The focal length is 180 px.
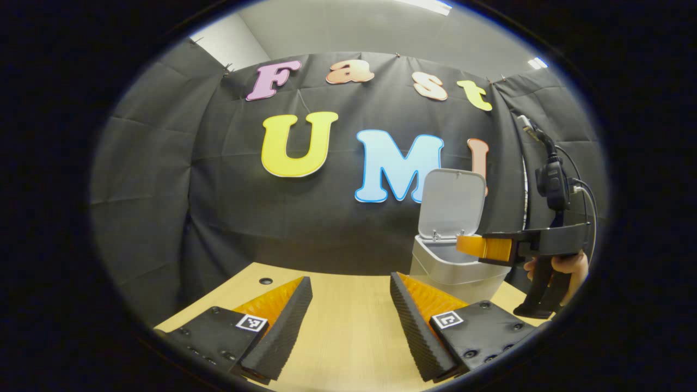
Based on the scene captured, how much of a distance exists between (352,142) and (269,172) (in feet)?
1.29

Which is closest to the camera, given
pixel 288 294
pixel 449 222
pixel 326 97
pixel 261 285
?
pixel 288 294

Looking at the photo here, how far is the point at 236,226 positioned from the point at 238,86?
3.063ft

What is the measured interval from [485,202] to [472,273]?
72.0 cm

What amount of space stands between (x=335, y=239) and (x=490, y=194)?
871 millimetres

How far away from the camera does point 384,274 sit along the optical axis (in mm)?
754

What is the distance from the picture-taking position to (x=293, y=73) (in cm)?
67.6

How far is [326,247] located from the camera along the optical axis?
2.445 ft

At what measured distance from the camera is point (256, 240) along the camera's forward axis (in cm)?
74.3

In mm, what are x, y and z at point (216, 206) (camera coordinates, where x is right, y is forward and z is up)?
(-680, 724, -28)

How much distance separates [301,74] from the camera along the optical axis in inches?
26.69

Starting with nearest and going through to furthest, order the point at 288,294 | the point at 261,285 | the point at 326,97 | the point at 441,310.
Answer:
1. the point at 441,310
2. the point at 288,294
3. the point at 261,285
4. the point at 326,97

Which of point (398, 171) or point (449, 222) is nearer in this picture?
point (449, 222)

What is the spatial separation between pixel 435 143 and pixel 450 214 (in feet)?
1.42

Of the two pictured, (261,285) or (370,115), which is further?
(370,115)

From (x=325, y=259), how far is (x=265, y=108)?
892 millimetres

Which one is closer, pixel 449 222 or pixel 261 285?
pixel 449 222

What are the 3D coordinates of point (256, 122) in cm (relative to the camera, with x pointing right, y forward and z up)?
(-44.9, 69.0, 44.2)

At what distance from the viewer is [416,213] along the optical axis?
72.4 centimetres

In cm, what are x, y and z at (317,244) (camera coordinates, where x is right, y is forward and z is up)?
(-13.2, 74.4, -21.6)

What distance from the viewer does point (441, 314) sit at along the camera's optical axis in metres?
0.06

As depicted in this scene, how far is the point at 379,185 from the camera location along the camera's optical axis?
0.70 metres

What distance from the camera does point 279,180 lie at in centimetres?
71.6
